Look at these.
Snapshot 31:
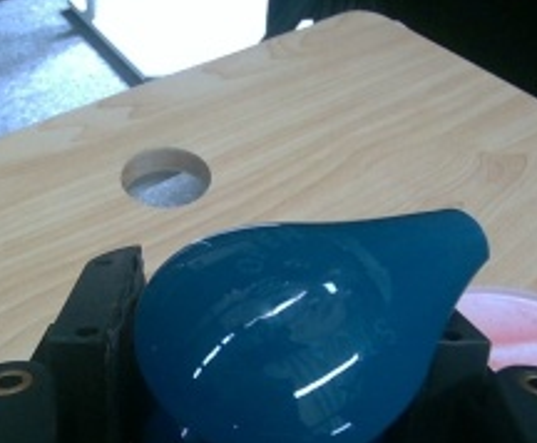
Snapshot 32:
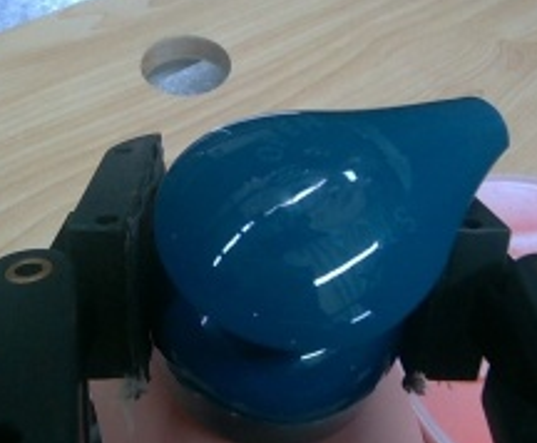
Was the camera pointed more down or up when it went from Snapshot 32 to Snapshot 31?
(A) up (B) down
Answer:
A
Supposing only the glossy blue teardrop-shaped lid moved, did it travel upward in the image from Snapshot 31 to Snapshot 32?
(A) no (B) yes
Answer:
B
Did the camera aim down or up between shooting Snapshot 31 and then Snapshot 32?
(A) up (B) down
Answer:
B
